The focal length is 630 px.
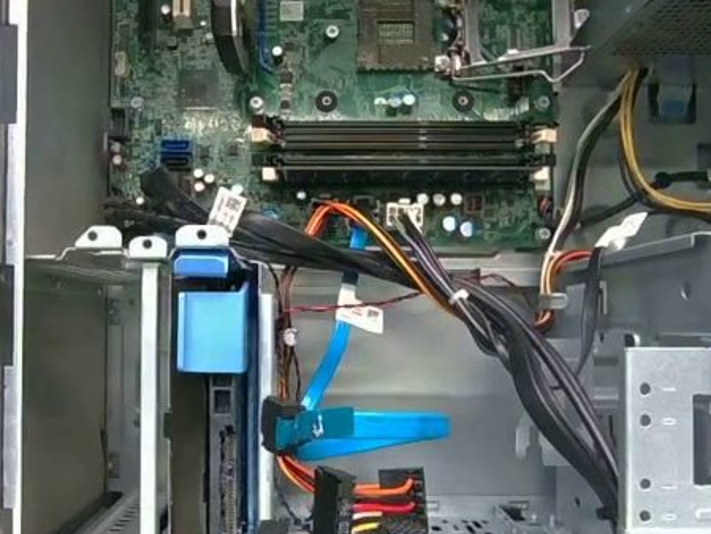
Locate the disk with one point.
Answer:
(211, 452)

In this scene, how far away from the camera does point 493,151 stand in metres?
0.351

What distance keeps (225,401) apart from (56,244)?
109 mm

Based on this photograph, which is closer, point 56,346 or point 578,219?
point 56,346

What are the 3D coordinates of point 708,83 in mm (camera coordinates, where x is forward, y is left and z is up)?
(375, -196, 102)

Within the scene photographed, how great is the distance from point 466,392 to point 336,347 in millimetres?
108

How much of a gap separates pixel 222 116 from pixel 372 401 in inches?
7.12

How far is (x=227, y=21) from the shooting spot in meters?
0.284

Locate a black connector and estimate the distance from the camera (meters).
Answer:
(333, 511), 0.174 meters

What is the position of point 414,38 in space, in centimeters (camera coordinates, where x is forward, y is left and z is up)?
(35.8, -3.1, 12.5)

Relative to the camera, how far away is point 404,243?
30.9 centimetres

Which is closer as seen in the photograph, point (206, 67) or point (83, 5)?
point (83, 5)

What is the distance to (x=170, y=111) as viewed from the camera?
0.346 metres

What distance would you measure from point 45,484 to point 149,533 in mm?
76

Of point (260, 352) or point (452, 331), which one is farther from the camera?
point (452, 331)

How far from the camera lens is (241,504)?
206 millimetres

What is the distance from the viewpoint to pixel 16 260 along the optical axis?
188mm

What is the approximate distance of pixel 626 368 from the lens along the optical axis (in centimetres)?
20.5

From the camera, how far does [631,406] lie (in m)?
0.204
